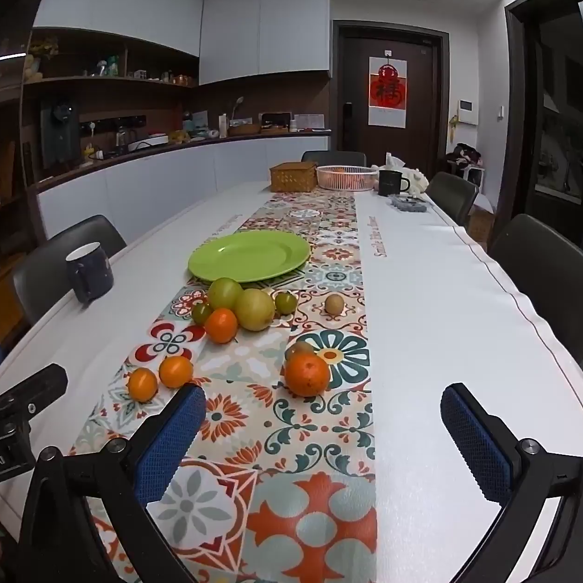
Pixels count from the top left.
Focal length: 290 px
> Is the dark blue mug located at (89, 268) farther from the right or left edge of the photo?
right
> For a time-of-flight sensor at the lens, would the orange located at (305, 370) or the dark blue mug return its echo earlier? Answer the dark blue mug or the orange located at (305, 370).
the orange
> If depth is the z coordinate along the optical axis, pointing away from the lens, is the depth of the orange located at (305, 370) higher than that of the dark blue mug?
no
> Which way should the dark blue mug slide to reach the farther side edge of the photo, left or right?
right
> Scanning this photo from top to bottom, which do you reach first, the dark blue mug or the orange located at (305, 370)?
the dark blue mug
